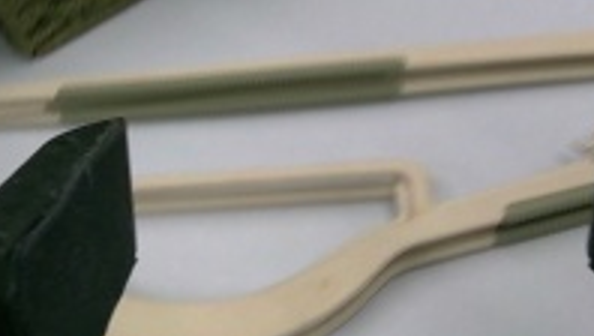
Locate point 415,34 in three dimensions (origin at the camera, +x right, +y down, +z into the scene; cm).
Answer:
(5.5, -6.2, 29.7)

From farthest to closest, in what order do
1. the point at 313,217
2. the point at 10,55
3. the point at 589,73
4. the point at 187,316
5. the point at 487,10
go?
1. the point at 10,55
2. the point at 487,10
3. the point at 589,73
4. the point at 313,217
5. the point at 187,316

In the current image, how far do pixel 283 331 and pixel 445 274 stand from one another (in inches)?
2.24

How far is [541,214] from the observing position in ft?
0.73

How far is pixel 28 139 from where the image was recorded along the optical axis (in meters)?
0.29

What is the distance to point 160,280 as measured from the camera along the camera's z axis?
0.23 metres

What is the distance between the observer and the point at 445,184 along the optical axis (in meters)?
0.24

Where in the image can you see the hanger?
(301,193)

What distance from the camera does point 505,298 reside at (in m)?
0.21

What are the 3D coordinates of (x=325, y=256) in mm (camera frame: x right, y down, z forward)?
(10, 30, 230)

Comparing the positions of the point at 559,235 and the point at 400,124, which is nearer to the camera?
the point at 559,235

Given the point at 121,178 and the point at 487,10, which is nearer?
the point at 121,178

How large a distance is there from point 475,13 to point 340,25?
0.06m

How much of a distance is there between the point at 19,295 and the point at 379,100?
0.22 m

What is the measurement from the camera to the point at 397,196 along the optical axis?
24.1 cm

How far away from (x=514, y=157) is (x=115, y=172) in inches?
7.32

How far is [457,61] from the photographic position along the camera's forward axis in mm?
276

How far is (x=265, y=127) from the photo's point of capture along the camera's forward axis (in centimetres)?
27.4
